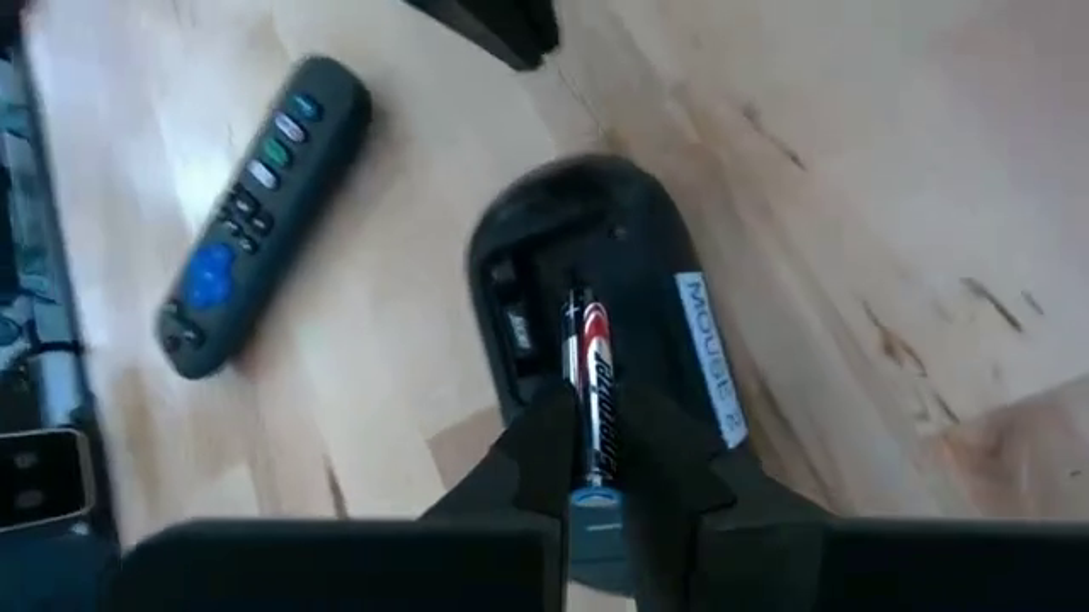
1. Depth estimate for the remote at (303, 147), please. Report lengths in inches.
about 7.7 in
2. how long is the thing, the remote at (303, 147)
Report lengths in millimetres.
about 135 mm
